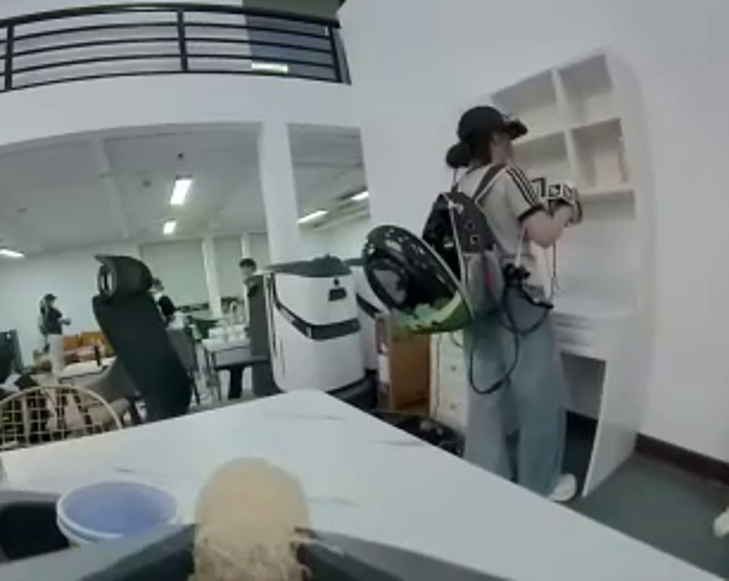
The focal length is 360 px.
> Distance from camera to the point at (141, 326): does it exceed 7.7 ft?
A) No
B) Yes
A
> What's the depth to the point at (160, 243)?
A) 9.4 ft
B) 29.8 ft
C) 16.8 ft
C
> Determine the distance from the point at (338, 321) to the point at (160, 243).
A) 23.8 ft
B) 14.0 ft
B
> Distance from camera: which is greater, the point at (129, 39) or the point at (350, 164)?
A) the point at (350, 164)
B) the point at (129, 39)
A
> The point at (338, 321) is how far from the camera?
A) 4.1 ft
B) 7.4 ft
B
> How far away does the point at (324, 81) sit from the point where this was shot?
A) 10.8 ft
B) 15.5 ft
C) 22.2 ft
D) 7.5 ft
A
> 4 ft — is the point at (143, 32) closer than that to the camera?
A) No
B) Yes
A
